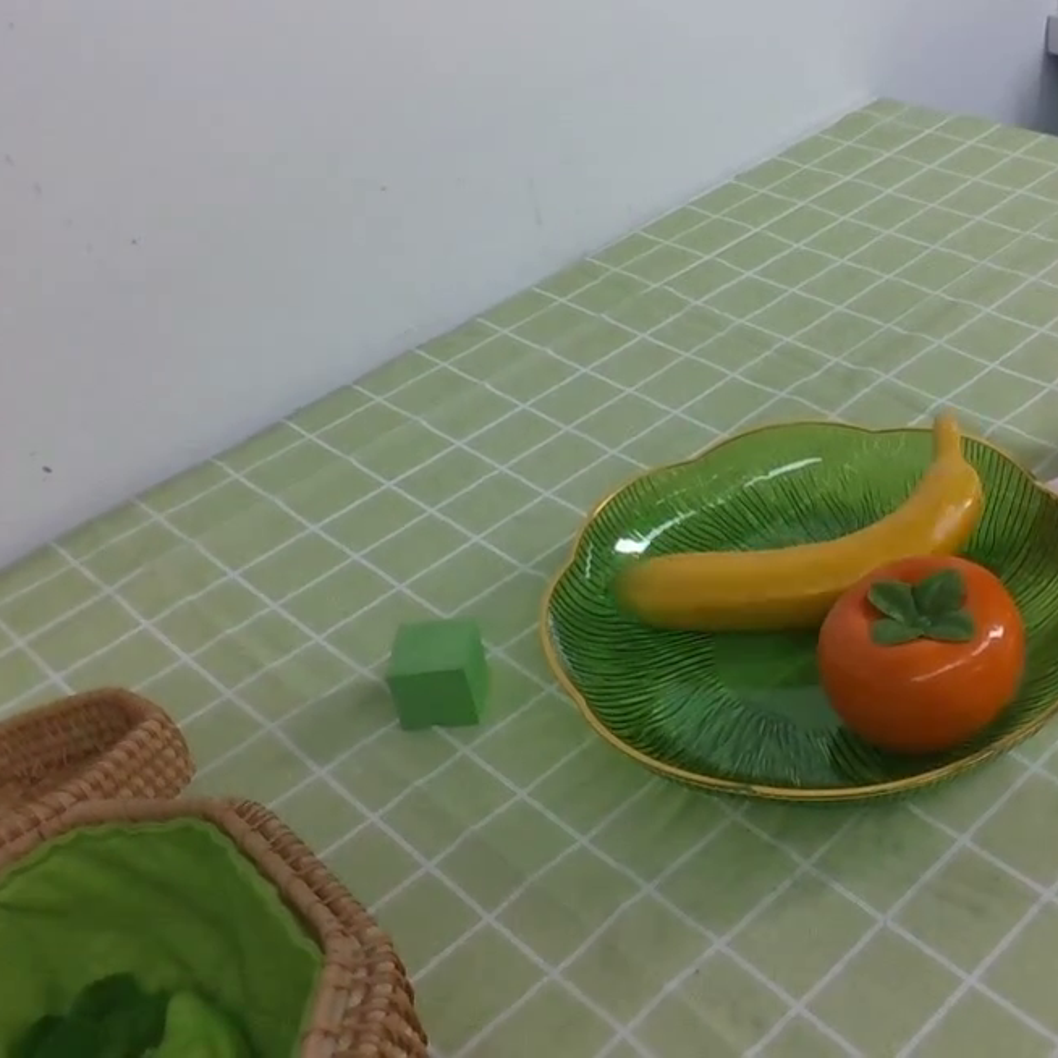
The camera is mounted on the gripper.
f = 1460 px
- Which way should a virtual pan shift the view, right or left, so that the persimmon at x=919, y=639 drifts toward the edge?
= left
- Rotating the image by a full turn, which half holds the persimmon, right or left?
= right
